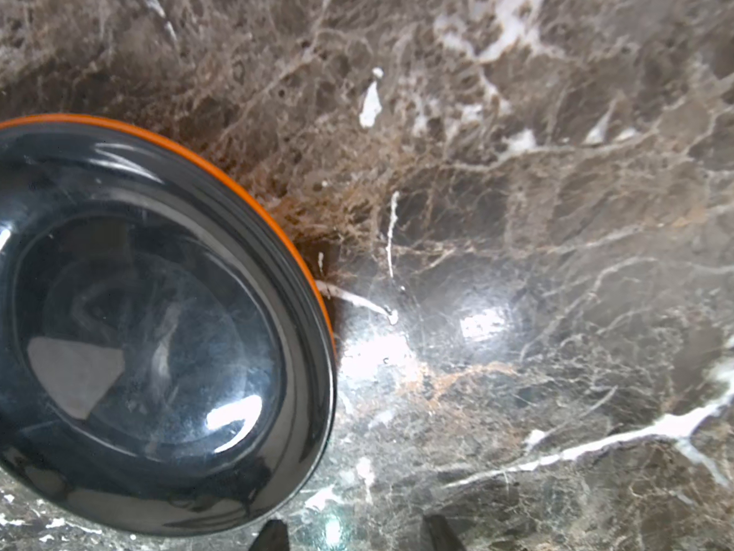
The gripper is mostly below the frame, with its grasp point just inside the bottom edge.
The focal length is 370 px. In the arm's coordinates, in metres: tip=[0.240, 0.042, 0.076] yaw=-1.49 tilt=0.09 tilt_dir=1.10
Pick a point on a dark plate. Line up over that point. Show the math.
Dark plate: pixel (118, 324)
Spot straight below the gripper: (364, 384)
Gap right in the picture: about -0.090 m
Gap up in the picture: about 0.028 m
Picture right, in the arm's axes = (cos(yaw), sin(yaw)) = (cos(-1.49), sin(-1.49)) = (0.081, -0.997)
Picture up, in the arm's axes = (-sin(yaw), cos(yaw)) = (0.997, 0.081)
Move = gap right * picture right + gap up * picture up = -0.090 * (0.081, -0.997) + 0.028 * (0.997, 0.081) = (0.021, 0.092) m
Target = tip + move = (0.240, 0.042) + (0.021, 0.092) = (0.261, 0.134) m
Length of the move = sqrt(0.021^2 + 0.092^2) = 0.094 m
Lined up before moving (within 0.02 m)? 0.094 >= 0.02, so no
